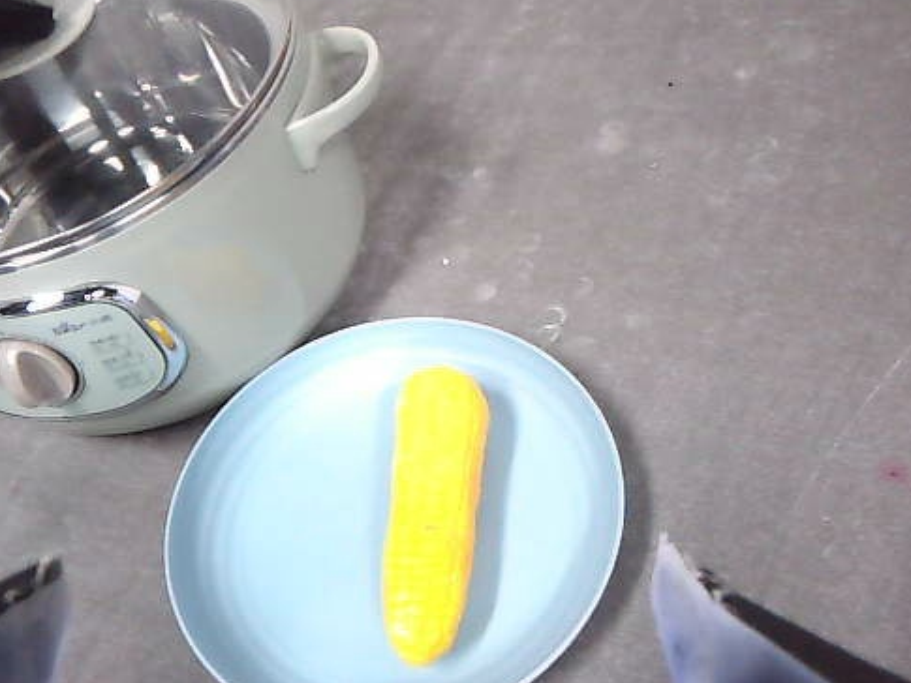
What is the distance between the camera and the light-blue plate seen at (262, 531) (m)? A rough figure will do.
Approximately 0.39 m.
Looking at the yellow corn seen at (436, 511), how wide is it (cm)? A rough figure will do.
Approximately 4 cm.
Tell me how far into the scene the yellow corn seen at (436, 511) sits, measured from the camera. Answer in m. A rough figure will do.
Approximately 0.34 m.
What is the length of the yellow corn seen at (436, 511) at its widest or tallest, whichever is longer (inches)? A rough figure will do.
Approximately 5 in.
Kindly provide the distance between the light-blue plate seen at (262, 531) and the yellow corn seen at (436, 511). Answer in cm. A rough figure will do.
Approximately 10 cm.
